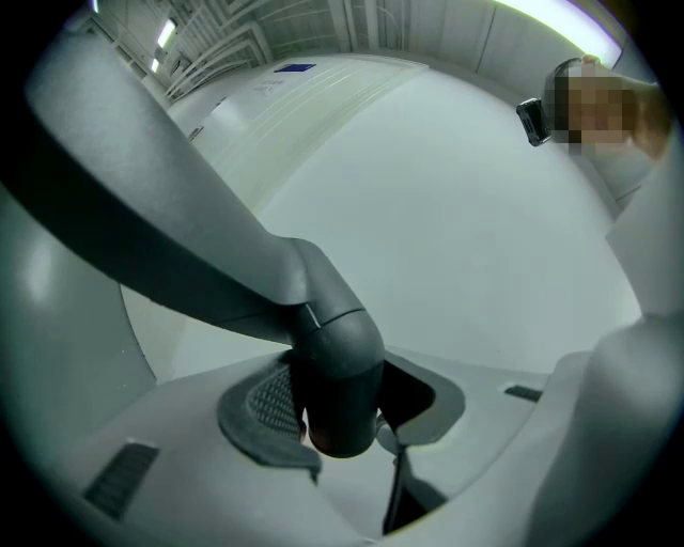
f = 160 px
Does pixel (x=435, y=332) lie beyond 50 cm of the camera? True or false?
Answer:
False
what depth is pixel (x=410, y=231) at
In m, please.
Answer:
0.354 m from the camera.
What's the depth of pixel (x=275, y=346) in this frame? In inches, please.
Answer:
Roughly 13.7 in from the viewpoint.
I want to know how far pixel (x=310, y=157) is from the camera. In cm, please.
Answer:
Looks like 42.3 cm.
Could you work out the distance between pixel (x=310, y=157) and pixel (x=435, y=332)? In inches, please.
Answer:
About 22.6 in apart.
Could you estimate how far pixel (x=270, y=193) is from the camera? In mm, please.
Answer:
It's 419 mm away.
